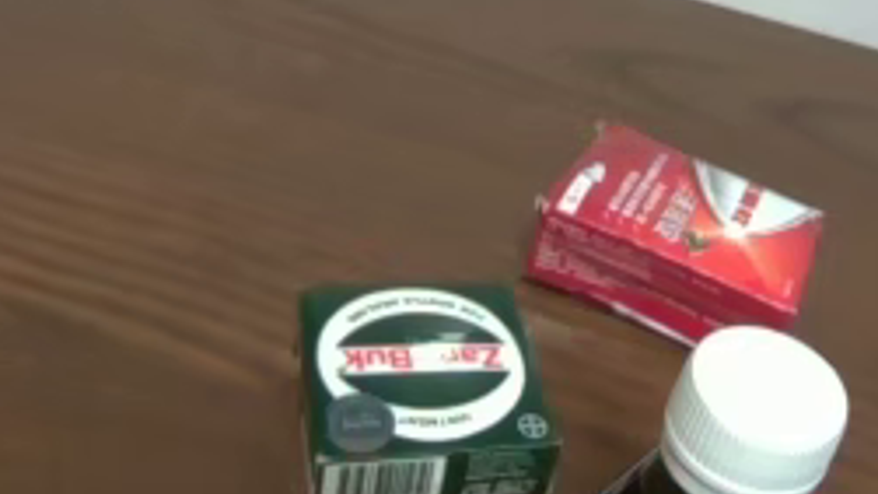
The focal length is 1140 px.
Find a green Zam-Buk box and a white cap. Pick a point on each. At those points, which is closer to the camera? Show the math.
Green Zam-Buk box: pixel (425, 404), depth ~ 29.3 cm
White cap: pixel (760, 404), depth ~ 19.5 cm
Comparison: 19.5 < 29.3
Answer: white cap
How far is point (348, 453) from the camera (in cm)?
27.8
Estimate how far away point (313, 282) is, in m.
0.360
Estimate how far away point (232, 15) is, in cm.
48.6
